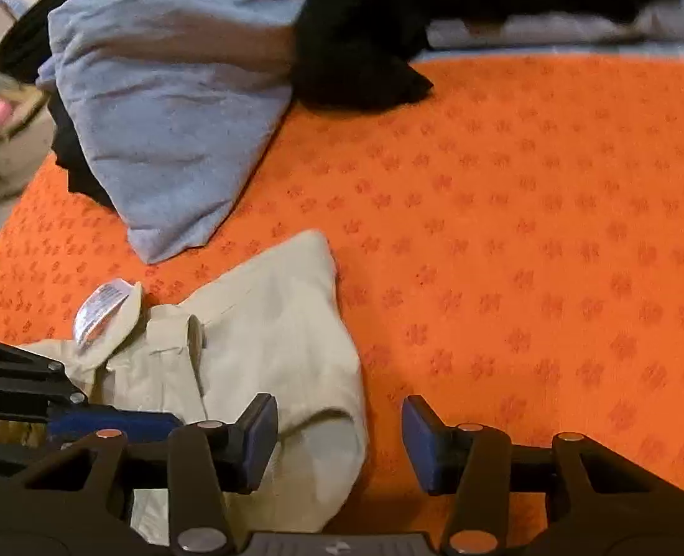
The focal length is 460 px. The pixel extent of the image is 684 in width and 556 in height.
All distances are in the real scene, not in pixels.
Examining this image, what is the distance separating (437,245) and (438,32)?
0.177 m

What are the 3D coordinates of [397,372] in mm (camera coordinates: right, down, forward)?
(23, 39, 188)

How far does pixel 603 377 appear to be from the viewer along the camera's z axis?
15.4 cm

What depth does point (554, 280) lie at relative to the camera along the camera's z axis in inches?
7.22

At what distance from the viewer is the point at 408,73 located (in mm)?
267

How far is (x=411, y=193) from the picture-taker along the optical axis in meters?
0.238

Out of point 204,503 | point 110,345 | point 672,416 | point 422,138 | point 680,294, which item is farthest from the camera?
point 422,138

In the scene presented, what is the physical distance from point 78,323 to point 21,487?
204 mm

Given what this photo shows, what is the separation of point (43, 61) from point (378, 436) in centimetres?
47.8

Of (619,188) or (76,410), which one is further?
(619,188)

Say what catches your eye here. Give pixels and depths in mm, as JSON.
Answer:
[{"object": "orange flowered bedspread", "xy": [569, 249], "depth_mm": 188}, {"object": "grey garment", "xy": [177, 89], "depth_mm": 252}]

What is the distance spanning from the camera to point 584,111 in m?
0.228

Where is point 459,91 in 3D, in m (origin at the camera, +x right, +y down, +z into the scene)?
(0.074, -0.118, 0.269)

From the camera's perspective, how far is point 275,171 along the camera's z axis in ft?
0.945

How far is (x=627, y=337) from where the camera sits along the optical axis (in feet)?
0.520

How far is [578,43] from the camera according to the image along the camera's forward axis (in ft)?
0.843

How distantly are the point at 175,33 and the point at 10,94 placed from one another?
3.203 metres

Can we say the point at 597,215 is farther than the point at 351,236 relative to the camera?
No
